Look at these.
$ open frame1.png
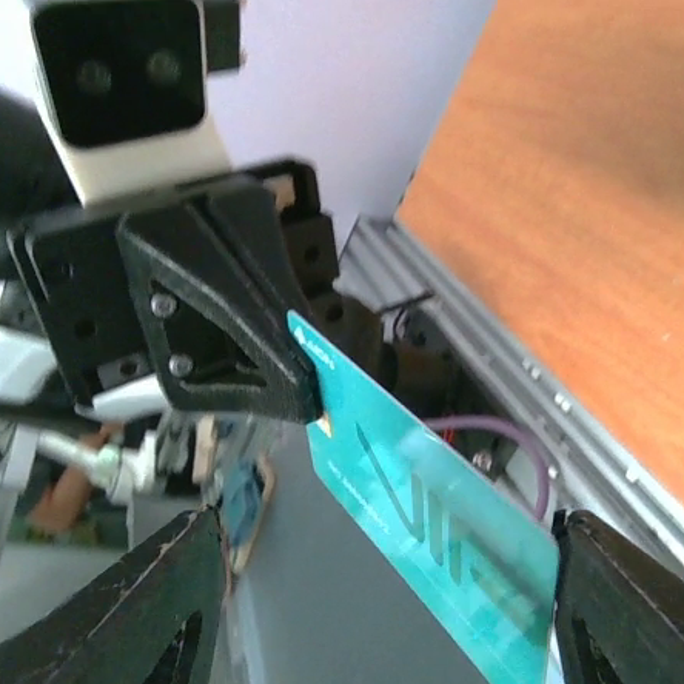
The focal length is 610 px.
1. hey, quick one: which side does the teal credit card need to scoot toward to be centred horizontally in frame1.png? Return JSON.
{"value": "left"}
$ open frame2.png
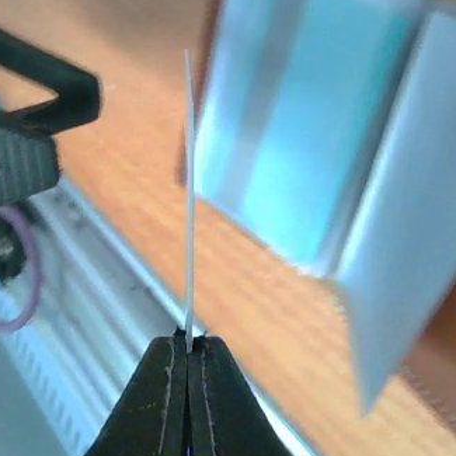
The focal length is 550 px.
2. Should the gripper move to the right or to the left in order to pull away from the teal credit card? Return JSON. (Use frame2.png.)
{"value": "left"}
